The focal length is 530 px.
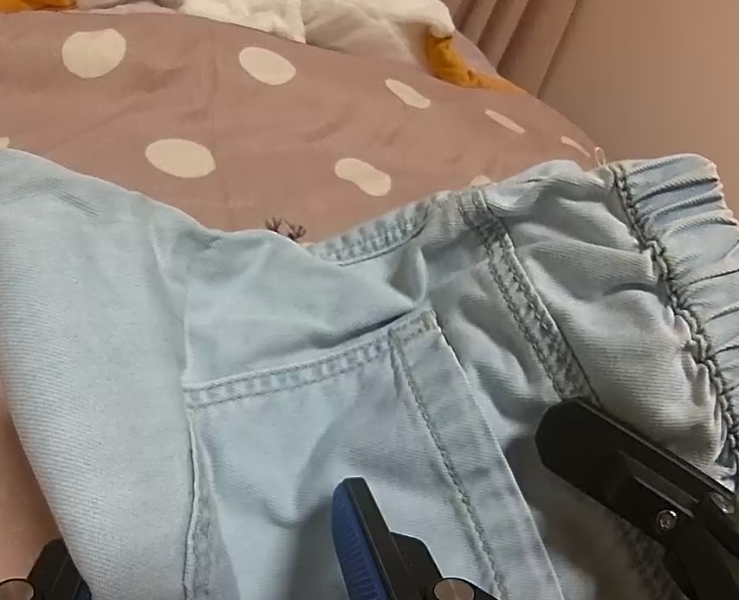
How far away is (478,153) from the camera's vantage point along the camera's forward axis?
0.709m

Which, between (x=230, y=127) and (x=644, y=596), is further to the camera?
(x=230, y=127)

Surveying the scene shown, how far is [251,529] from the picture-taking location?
4.51 inches

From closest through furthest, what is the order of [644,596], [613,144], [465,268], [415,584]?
[415,584] < [644,596] < [465,268] < [613,144]

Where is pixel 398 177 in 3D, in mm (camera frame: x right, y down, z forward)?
(36, -139, 603)

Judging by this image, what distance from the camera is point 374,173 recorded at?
23.17 inches

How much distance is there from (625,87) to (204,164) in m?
1.376

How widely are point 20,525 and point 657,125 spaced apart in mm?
1579

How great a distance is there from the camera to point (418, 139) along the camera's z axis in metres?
0.653

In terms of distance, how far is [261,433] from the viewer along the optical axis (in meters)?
0.129

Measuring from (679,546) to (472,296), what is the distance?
0.283 feet

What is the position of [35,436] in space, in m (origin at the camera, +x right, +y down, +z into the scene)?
(-0.058, 0.024, 0.078)

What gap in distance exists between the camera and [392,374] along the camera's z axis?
145 mm

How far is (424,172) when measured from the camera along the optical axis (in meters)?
0.634

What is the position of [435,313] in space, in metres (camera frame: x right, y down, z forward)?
(0.019, 0.004, 0.155)

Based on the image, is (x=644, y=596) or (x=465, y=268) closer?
(x=644, y=596)

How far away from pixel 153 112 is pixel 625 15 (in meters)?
1.462

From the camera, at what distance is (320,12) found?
713 millimetres

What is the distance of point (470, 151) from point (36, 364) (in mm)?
683

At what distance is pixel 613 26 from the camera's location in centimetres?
135.0

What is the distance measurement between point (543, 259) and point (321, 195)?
0.388 meters

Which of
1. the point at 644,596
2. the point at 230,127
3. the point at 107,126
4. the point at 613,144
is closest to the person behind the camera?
the point at 644,596
